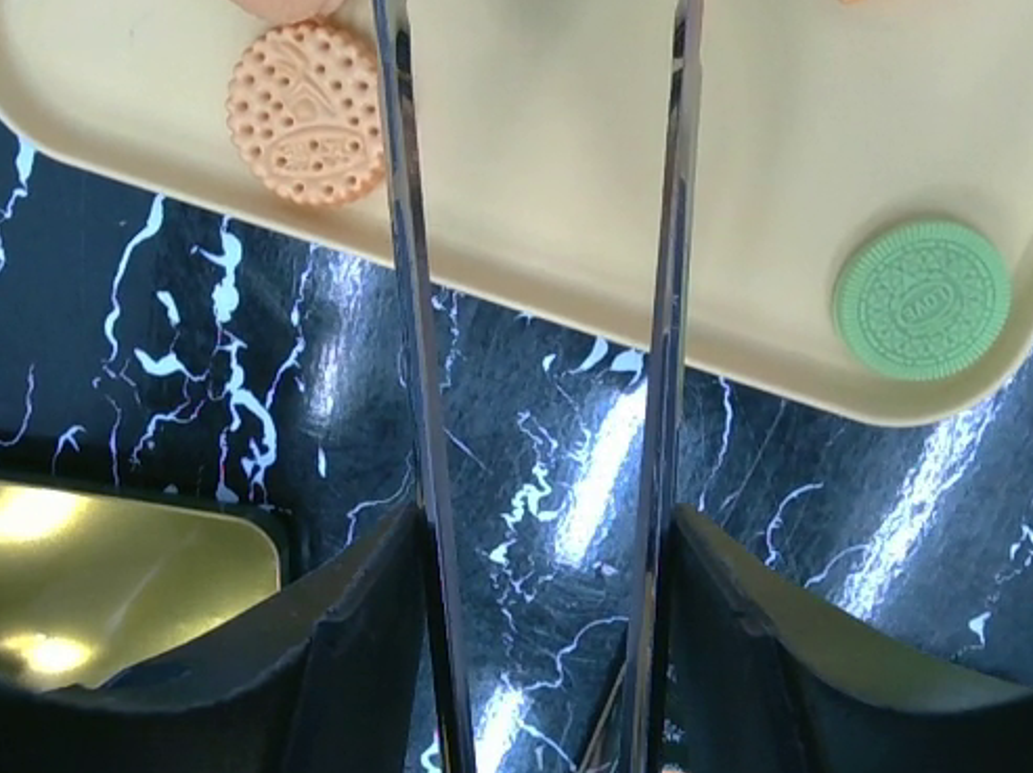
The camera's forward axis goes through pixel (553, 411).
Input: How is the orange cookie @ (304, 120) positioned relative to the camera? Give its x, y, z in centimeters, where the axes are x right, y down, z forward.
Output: [-6.7, -7.8, 22.0]
